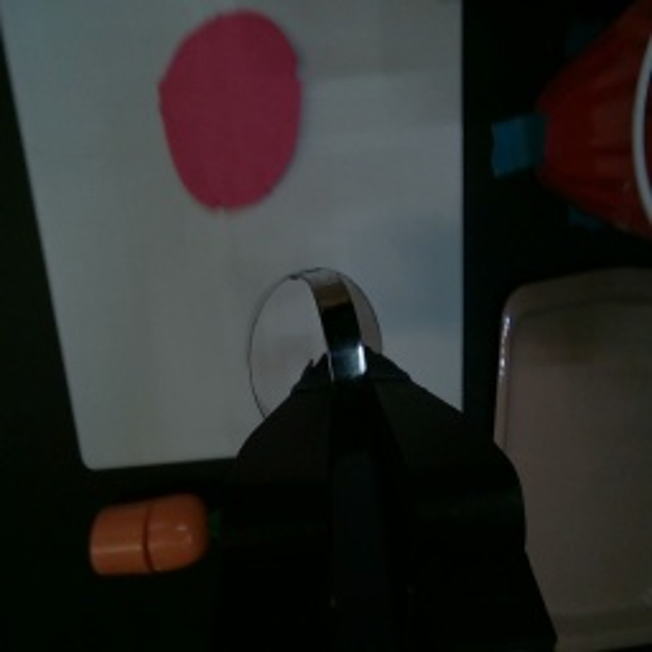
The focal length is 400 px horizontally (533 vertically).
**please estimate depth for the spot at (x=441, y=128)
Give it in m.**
0.221 m or so.

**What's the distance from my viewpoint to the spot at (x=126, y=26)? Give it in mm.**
Its depth is about 212 mm.

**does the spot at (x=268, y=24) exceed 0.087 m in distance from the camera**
Yes.

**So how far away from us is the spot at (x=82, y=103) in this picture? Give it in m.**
Roughly 0.218 m from the viewpoint.

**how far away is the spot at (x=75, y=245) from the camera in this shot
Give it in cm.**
About 23.2 cm from the camera.

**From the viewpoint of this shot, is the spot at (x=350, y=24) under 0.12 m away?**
No.

